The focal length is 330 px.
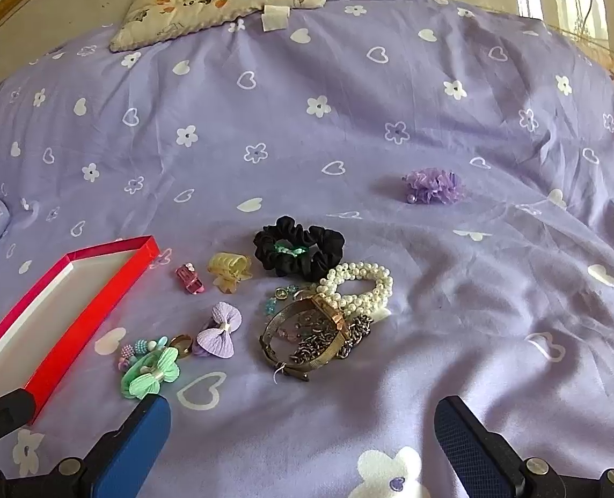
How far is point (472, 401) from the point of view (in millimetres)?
152

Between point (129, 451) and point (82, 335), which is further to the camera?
point (82, 335)

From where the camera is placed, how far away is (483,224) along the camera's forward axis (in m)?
0.341

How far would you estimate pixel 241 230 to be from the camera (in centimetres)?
39.8

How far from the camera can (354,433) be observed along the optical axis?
5.77 inches

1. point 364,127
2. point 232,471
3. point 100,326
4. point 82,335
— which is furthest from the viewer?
point 364,127

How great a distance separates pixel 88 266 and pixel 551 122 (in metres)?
0.824

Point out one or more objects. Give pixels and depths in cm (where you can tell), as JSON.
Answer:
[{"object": "green bow tie", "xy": [151, 368]}, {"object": "pearl bracelet", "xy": [360, 283]}, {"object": "pink clip", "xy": [190, 278], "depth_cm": 32.9}, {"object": "shallow red tray", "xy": [95, 310], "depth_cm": 29.3}, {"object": "gold watch", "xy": [305, 341], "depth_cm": 23.4}, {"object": "black scrunchie", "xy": [299, 251], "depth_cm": 31.0}]

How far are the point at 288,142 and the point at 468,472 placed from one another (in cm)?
55.6

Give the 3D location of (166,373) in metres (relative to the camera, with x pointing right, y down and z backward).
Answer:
(-0.102, 0.087, -0.211)

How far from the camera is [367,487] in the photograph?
12.1cm

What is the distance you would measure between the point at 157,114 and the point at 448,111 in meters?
0.527

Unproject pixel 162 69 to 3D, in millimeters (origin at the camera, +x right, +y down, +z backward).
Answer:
(-281, -374, -549)

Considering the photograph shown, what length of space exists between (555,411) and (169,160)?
656 mm

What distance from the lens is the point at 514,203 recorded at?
1.257ft

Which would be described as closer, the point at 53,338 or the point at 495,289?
the point at 495,289

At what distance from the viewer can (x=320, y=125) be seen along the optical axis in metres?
0.558

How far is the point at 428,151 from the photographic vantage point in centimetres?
52.0
